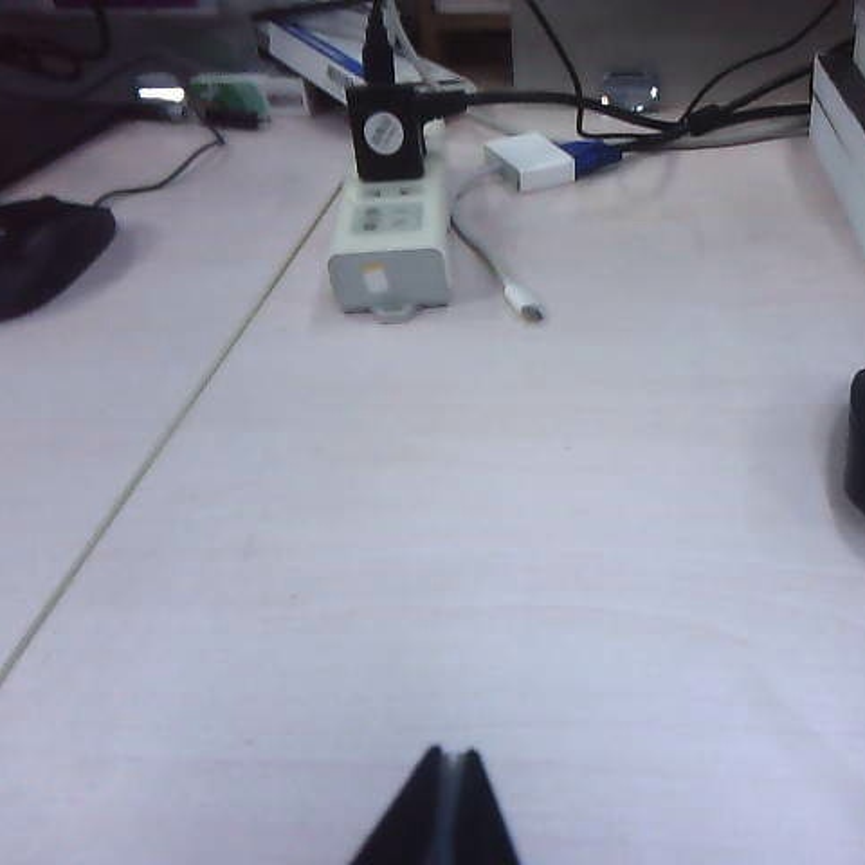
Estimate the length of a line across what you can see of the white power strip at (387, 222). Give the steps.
Actual span ≈ 5.4 cm
Endpoints: (337, 222), (447, 222)
Span in pixels = 447 − 337 = 110 px
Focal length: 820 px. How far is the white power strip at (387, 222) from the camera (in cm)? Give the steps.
Distance from the camera = focal length × actual span ÷ span in pixels = 820 × 5.4 ÷ 110 = 40.3 cm
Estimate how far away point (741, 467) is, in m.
0.308
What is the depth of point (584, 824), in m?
0.206
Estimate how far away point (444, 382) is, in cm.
35.9
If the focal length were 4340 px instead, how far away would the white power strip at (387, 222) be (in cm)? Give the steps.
Distance from the camera = focal length × actual span ÷ span in pixels = 4340 × 5.4 ÷ 110 = 213.1 cm
